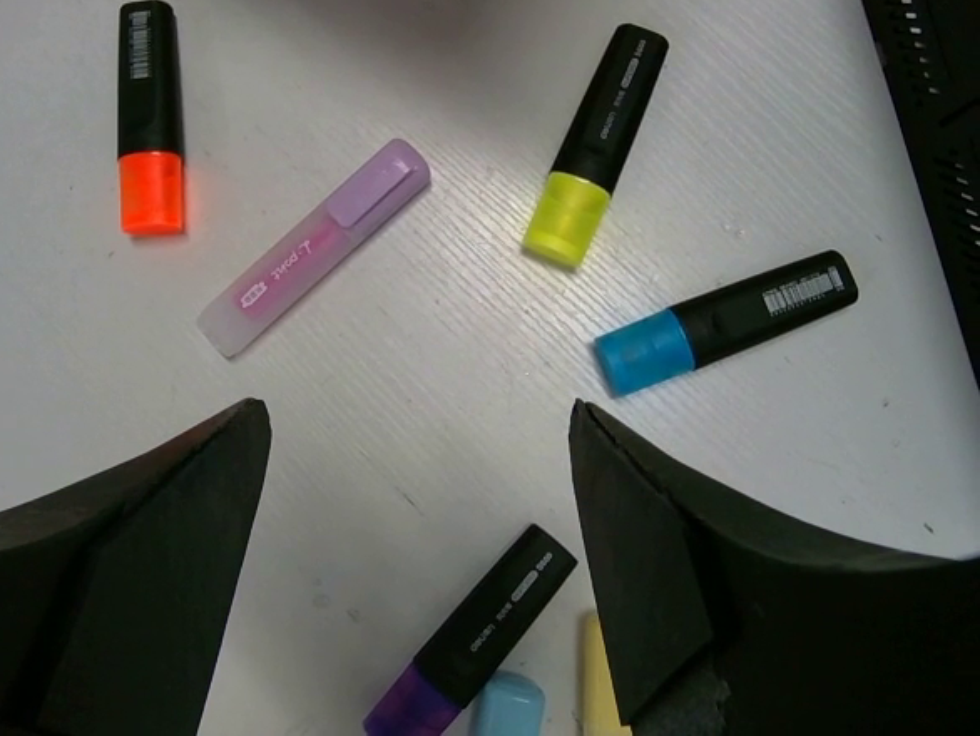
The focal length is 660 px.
(1) How far do I shift left or right to line up with the yellow highlighter located at (599,698)? (in centimetres) Number only. Count left as positive.
Solution: -6.6
(2) Should the jaws be shifted right to match up with the blue highlighter located at (509,710)?
Solution: yes
(3) How far must the fingertips go to be at the orange highlighter located at (149,74)? (in centimetres) Number only.
Solution: 22.6
(4) how much further does the gripper need to advance to be level with the lilac highlighter located at (395,176)
(in centimetres) Number only.
Solution: 14.3
(5) Measure the gap from the fingertips to the purple highlighter located at (457,661). (in centimetres) Number only.
Solution: 14.9
(6) how much to nudge the hand left or right for the lilac highlighter located at (395,176)
(in centimetres) Number only. Use signs: + is left.
Solution: +1.5
